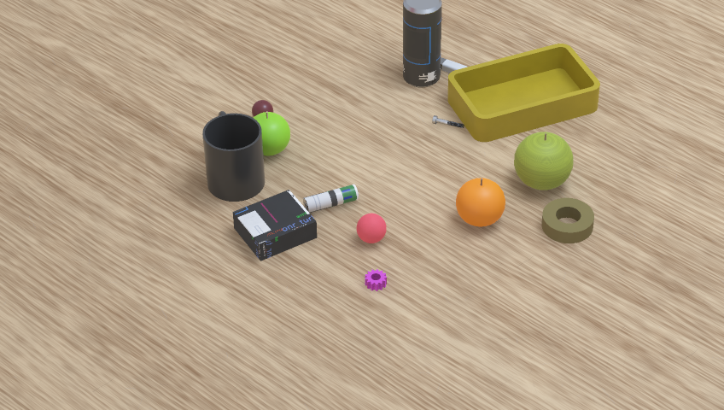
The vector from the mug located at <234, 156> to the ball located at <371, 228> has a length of 0.20 metres.
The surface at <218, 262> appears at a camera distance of 2.18 metres.
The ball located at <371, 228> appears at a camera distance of 2.18 metres.
